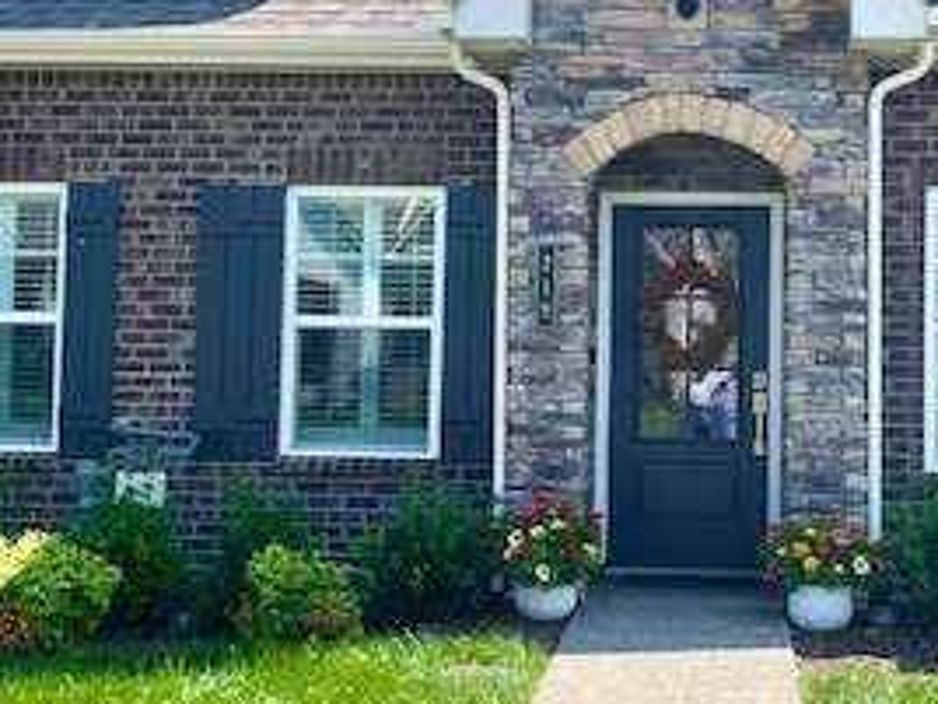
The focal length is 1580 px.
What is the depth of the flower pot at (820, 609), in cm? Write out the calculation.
Endpoints: (785, 609), (856, 609)
Real size ≈ 37.9 cm
Size in the image = 856 - 785 = 71 px
Depth = focal length · real size / size in the image = 1580 · 37.9 / 71 = 843.4 cm
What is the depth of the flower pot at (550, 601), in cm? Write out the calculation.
Endpoints: (509, 596), (581, 595)
Real size ≈ 38.9 cm
Size in the image = √((581 - 509)² + (596 - 595)²) = 72 px
Depth = focal length · real size / size in the image = 1580 · 38.9 / 72 = 853.6 cm
